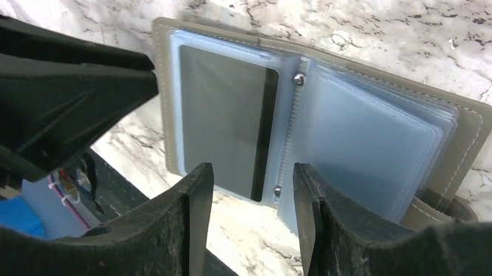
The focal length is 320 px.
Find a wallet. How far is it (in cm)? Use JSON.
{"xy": [273, 103], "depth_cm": 15.2}
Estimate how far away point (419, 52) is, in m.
0.12
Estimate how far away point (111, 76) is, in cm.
16.9
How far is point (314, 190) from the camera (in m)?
0.10
